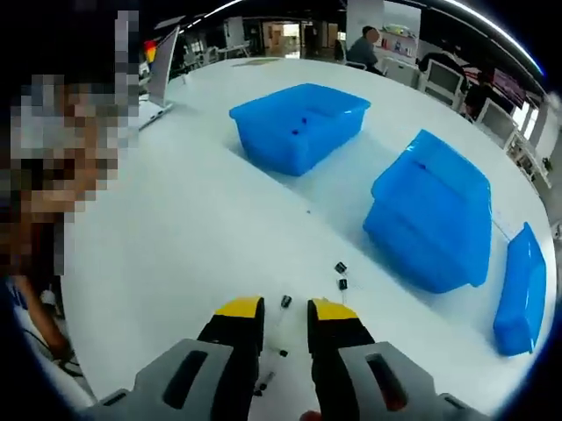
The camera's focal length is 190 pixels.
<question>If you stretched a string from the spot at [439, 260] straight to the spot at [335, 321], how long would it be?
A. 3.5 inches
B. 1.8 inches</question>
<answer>A. 3.5 inches</answer>
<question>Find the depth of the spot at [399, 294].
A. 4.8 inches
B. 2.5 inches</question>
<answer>A. 4.8 inches</answer>
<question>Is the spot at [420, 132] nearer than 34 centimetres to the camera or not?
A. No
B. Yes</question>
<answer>B. Yes</answer>
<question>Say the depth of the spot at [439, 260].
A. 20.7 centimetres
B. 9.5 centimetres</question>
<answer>B. 9.5 centimetres</answer>
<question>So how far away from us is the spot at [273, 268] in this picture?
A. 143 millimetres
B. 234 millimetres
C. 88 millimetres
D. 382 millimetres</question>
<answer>A. 143 millimetres</answer>
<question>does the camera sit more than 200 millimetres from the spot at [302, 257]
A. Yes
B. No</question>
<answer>B. No</answer>
